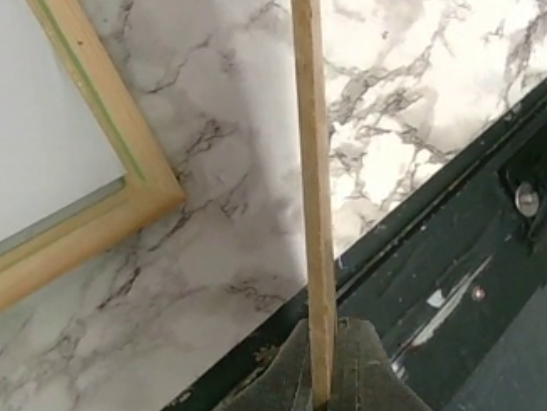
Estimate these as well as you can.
Query: I'm trying to tell which is farther from the camera, the spot at column 66, row 143 or the spot at column 240, row 173.
[A] the spot at column 66, row 143
[B] the spot at column 240, row 173
Result: B
Query: What's the depth to the spot at column 36, row 104?
[A] 8.7 centimetres
[B] 34.5 centimetres
[C] 4.4 centimetres
[D] 17.3 centimetres
Result: B
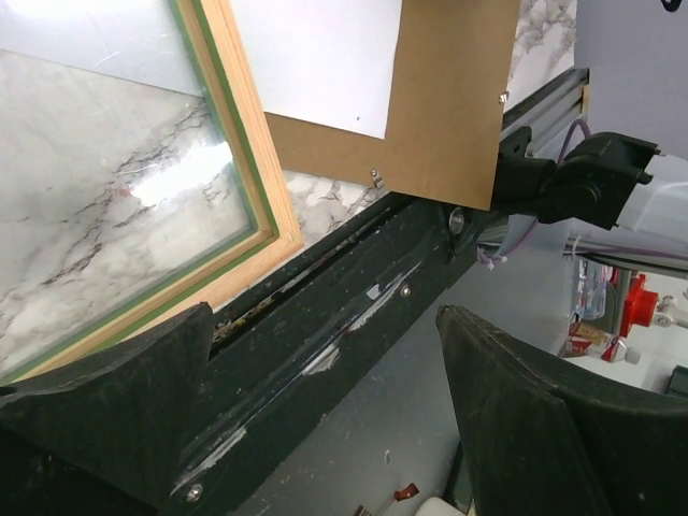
Query: I'm trying to tell which is farther from the camera, the spot at column 209, row 90 or the spot at column 401, row 434.
[A] the spot at column 401, row 434
[B] the spot at column 209, row 90
Result: A
Query: What's the depth to the spot at column 263, row 36?
[A] 24.1 centimetres
[B] 43.2 centimetres
Result: A
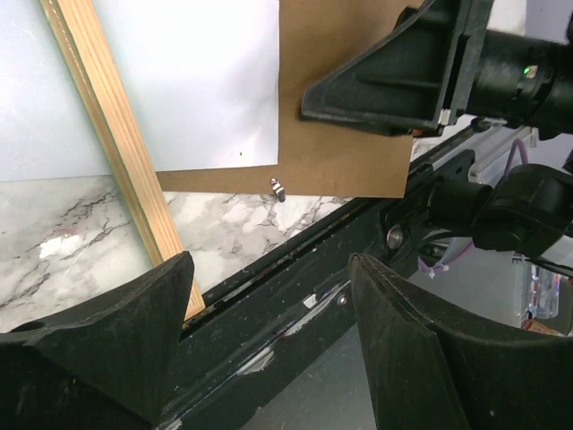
Query: What's the depth to the spot at column 204, row 48?
[A] 23.3 centimetres
[B] 41.8 centimetres
Result: A
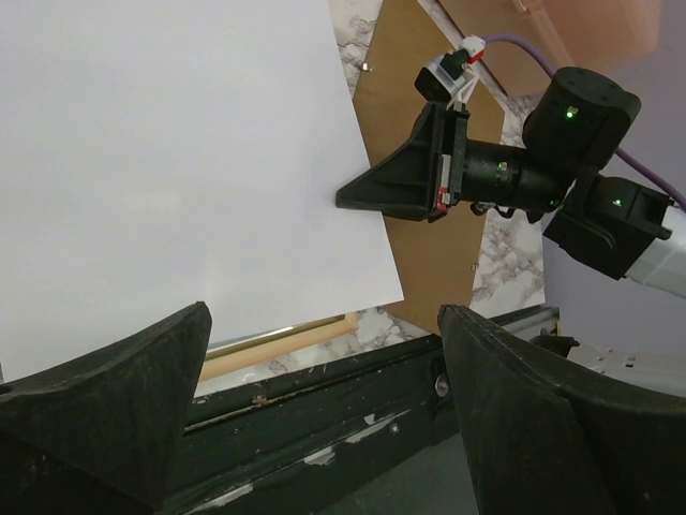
Query: What's the depth to the spot at column 247, row 329?
[A] 53.0 centimetres
[B] 36.5 centimetres
Result: B
